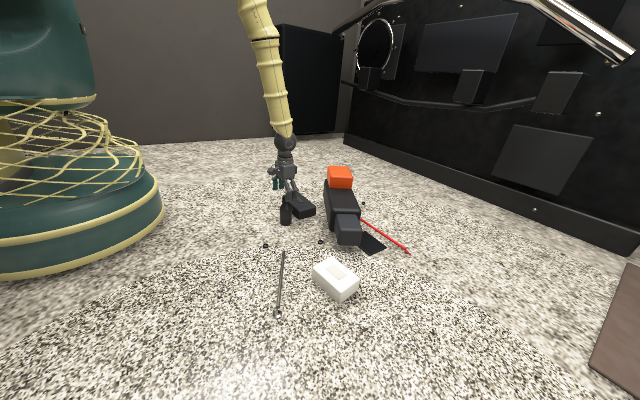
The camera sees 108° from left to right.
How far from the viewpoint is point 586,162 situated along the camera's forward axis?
3.549 feet

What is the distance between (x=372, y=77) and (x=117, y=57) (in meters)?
1.730

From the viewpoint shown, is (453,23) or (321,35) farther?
(321,35)

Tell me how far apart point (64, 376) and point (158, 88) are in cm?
189.2

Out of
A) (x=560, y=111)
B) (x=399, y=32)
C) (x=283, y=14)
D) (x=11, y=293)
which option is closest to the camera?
(x=11, y=293)

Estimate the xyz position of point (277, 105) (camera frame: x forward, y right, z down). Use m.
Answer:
(0.789, -0.144, -0.321)

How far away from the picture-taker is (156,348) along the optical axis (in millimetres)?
544

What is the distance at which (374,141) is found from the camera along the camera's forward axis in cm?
206.9

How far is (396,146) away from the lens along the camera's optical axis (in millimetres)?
1931

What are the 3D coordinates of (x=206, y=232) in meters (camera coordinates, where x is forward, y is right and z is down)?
(0.942, -0.461, 0.132)

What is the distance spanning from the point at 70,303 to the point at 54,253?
16.1 centimetres

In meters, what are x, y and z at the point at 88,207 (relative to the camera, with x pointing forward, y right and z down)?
(0.703, -0.701, 0.023)

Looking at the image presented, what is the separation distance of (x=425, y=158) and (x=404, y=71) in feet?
2.209

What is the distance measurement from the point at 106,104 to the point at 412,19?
2227 millimetres

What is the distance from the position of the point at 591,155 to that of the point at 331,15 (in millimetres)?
2272

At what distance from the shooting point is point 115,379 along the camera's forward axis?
0.485 m

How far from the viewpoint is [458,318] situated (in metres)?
0.681

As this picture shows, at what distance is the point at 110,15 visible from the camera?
4.849ft

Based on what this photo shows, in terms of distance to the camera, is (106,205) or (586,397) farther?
(106,205)

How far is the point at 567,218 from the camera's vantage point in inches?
44.72

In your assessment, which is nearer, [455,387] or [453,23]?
[455,387]

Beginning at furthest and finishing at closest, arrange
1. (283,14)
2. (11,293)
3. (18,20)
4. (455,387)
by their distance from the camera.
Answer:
(283,14)
(11,293)
(18,20)
(455,387)

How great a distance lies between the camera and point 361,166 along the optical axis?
1.832m
